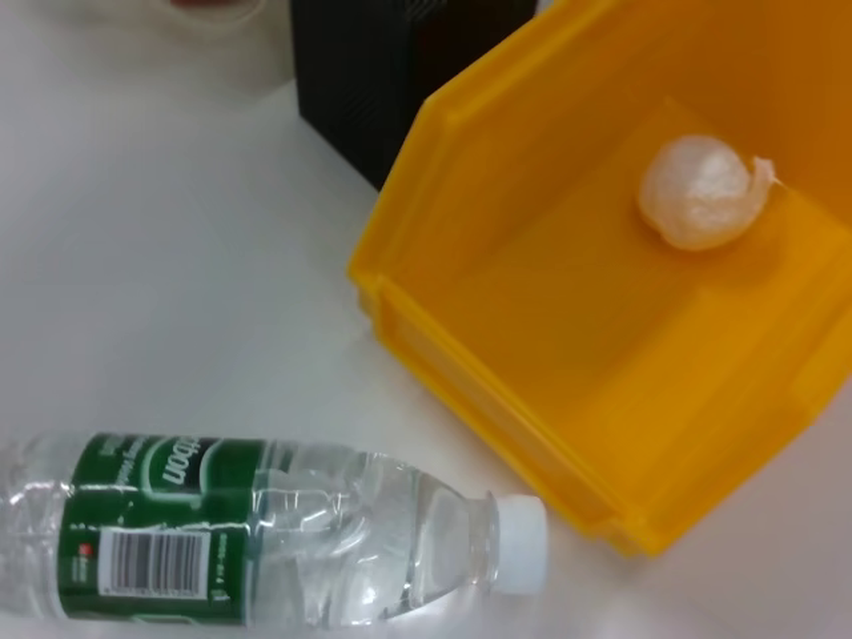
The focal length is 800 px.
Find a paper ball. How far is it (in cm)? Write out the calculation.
Pixel: (699, 193)
Endpoints: (652, 159), (752, 223)
Apparent size = sqrt((752 - 652)^2 + (223 - 159)^2) = 119 px
Actual size: about 5.0 cm
Distance = focal length * actual size / apparent size = 800 * 5.0 / 119 = 33.6 cm
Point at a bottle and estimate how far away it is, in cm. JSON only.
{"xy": [268, 538], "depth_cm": 25.3}
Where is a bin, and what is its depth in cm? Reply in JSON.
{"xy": [531, 306], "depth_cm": 35.0}
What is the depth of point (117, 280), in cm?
34.0
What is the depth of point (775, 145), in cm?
38.4
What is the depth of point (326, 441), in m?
0.32
